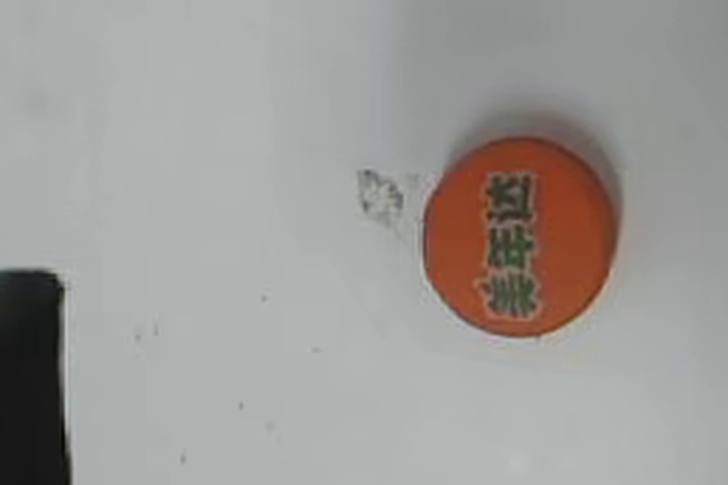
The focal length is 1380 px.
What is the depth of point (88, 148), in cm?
23.0
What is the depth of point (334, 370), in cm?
22.3
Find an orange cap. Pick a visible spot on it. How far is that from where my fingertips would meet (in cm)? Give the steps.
Where the fingertips would meet: pixel (410, 371), depth ≈ 12.1 cm
Orange cap: pixel (520, 224), depth ≈ 20.3 cm
Forward = object depth − fingertip depth = 20.3 − 12.1 = 8.2 cm
Right of the fingertips ≈ 1.5 cm
Down from the fingertips ≈ -0.4 cm
Total distance = √(forward² + right² + down²) = √(8.2² + 1.5² + (-0.4)²) = 8.3 cm
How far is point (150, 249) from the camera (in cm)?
22.9
